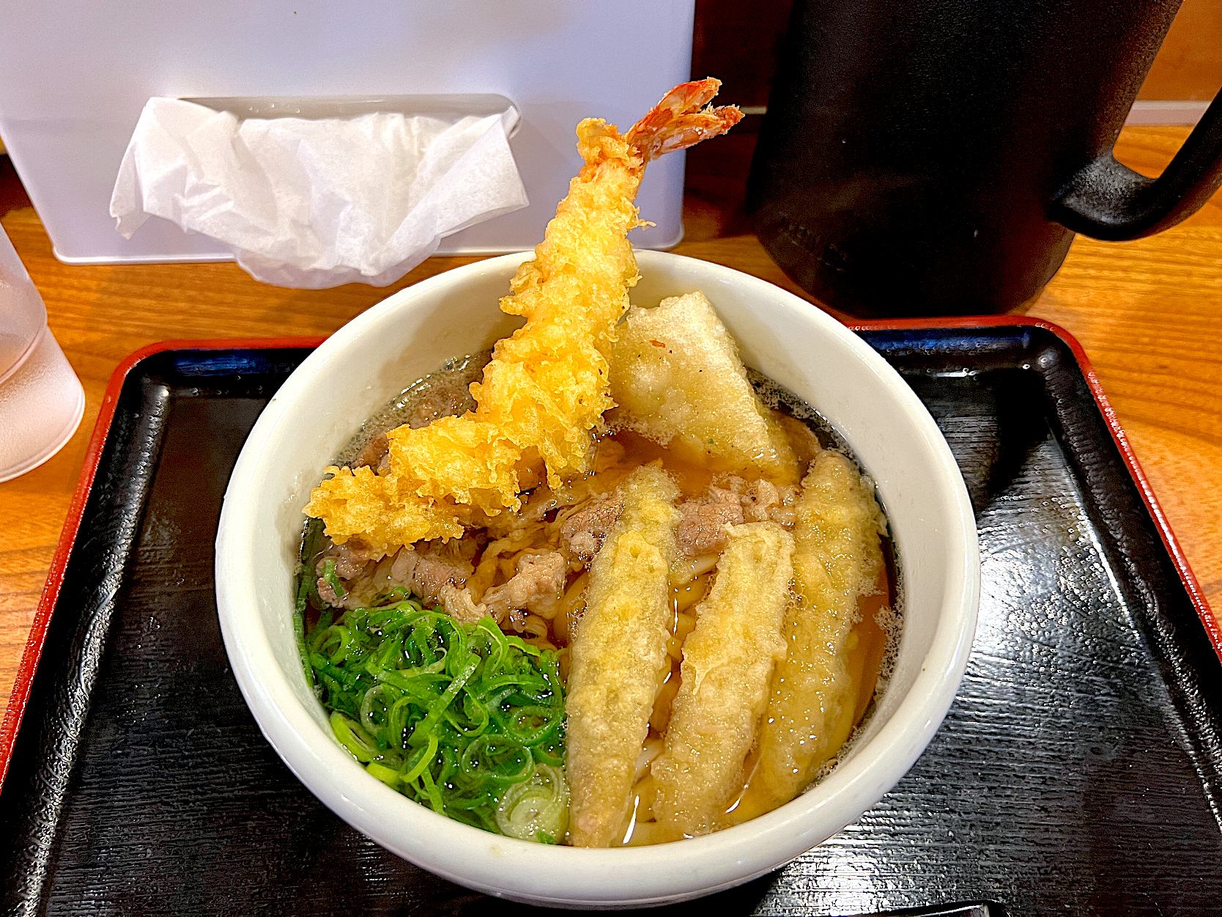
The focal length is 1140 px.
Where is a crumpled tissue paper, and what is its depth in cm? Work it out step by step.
Location: (319, 186)
Edge pixels: (117, 182), (524, 193)
Apparent span = sqrt((524 - 117)^2 + (193 - 182)^2) = 407 px
Physical span ≈ 14.0 cm
Depth = focal length * physical span / apparent span = 1140 * 14.0 / 407 = 39.2 cm
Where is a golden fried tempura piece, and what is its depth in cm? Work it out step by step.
Location: (533, 358)
Edge pixels: (382, 553), (713, 80)
Apparent span = sqrt((713 - 382)^2 + (553 - 80)^2) = 577 px
Physical span ≈ 15.8 cm
Depth = focal length * physical span / apparent span = 1140 * 15.8 / 577 = 31.2 cm
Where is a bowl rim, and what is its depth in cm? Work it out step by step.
Location: (612, 862)
Edge pixels: (234, 673), (954, 691)
Apparent span = sqrt((954 - 234)^2 + (691 - 673)^2) = 720 px
Physical span ≈ 15.5 cm
Depth = focal length * physical span / apparent span = 1140 * 15.5 / 720 = 24.5 cm
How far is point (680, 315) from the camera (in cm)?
32.6
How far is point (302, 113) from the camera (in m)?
0.398
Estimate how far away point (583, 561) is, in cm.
31.7
